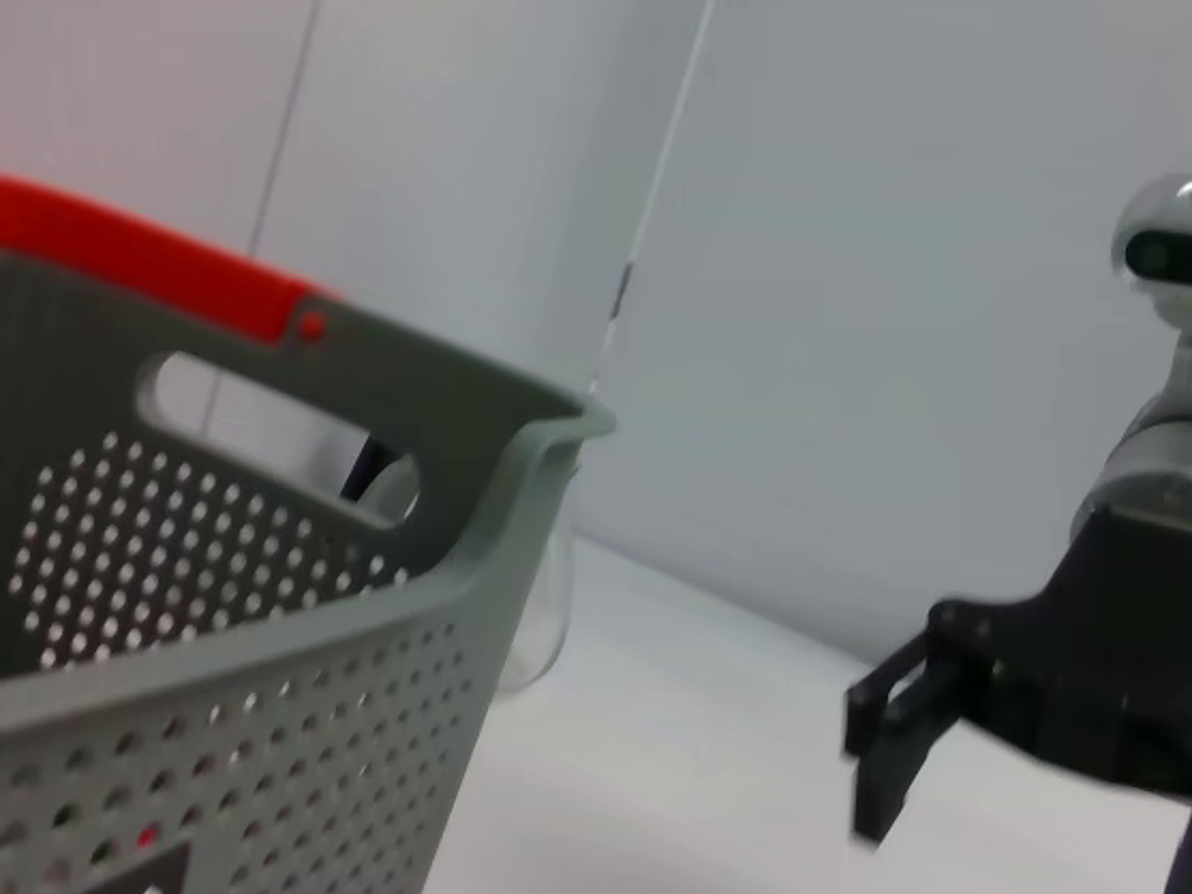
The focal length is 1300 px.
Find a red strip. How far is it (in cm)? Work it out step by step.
Location: (150, 257)
Opposite edges: (135, 292), (159, 226)
Size in the image = sqrt((159 - 135)**2 + (292 - 226)**2) = 70 px
Actual size ~ 2.4 cm
Distance from the camera = focal length * actual size / size in the image = 1300 * 2.4 / 70 = 44.6 cm
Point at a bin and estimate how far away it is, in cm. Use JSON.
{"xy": [255, 576], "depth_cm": 42.4}
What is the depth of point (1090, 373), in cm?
82.8
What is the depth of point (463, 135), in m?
0.717
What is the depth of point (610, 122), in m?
0.868
